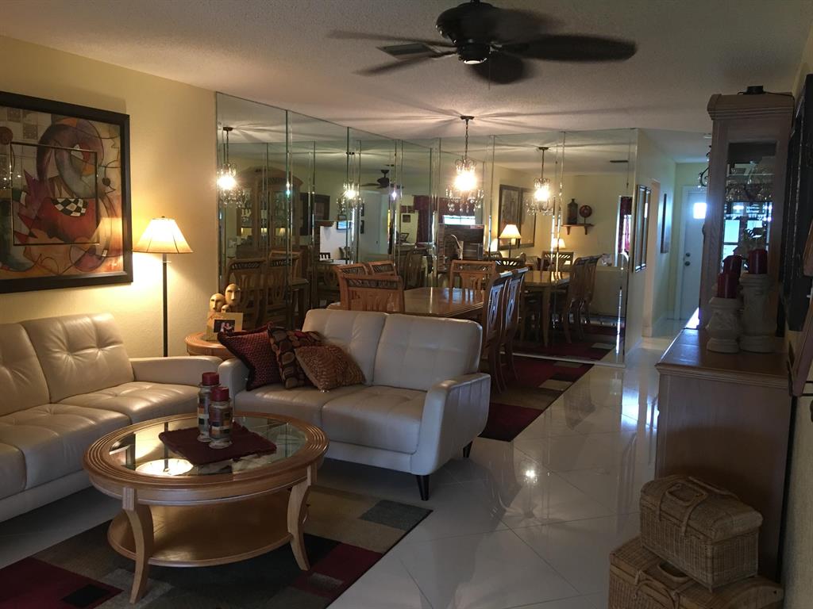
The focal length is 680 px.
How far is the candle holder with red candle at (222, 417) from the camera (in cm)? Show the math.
Edges: (220, 385), (220, 448)
Real size: about 27.8 cm
Size in the image = 448 - 385 = 63 px
Depth = focal length * real size / size in the image = 680 * 27.8 / 63 = 300.1 cm
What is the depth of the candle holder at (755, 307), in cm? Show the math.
Edges: (758, 274), (757, 352)
Real size: about 37.4 cm
Size in the image = sqrt((758 - 757)^2 + (352 - 274)^2) = 78 px
Depth = focal length * real size / size in the image = 680 * 37.4 / 78 = 326.1 cm
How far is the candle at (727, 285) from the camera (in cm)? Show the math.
Edges: (727, 272), (727, 298)
Real size: about 12.3 cm
Size in the image = 298 - 272 = 26 px
Depth = focal length * real size / size in the image = 680 * 12.3 / 26 = 321.7 cm
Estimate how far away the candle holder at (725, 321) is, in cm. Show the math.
Edges: (724, 297), (721, 352)
Real size: about 26.2 cm
Size in the image = sqrt((724 - 721)^2 + (352 - 297)^2) = 55 px
Depth = focal length * real size / size in the image = 680 * 26.2 / 55 = 323.9 cm
